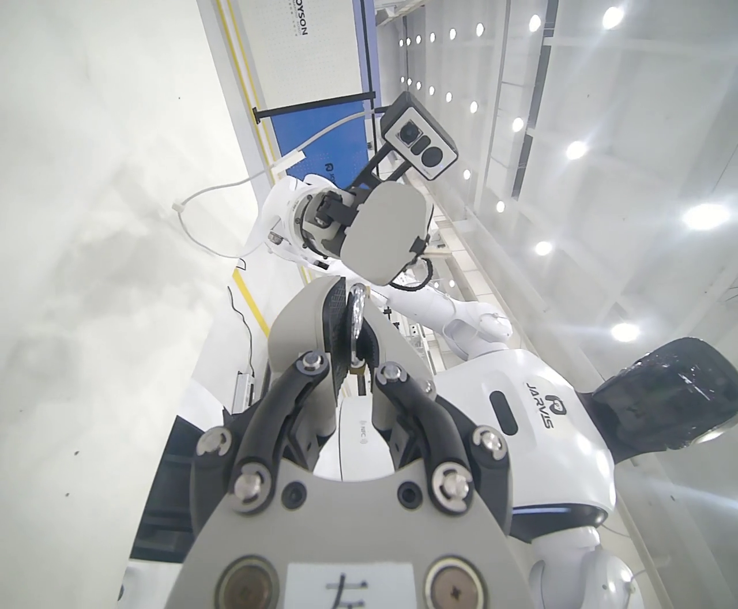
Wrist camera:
Check whether the torso @ (565, 461) lies at a greater depth than the surface at (217, 20).

Nope.

Is the distance from the camera to the surface at (298, 57) greater than the distance to the white label @ (349, 589)?

Yep.

Please tell me the depth of the surface at (564, 49) as seen from the camera. Report lengths in centimeters. Roughly is fine. Write numbers in words.

Three hundred thirty-one centimetres.

Depth to the surface at (251, 288), please. Report lengths in centimeters. Roughly is fine. Write numbers in words.

Two hundred ten centimetres.

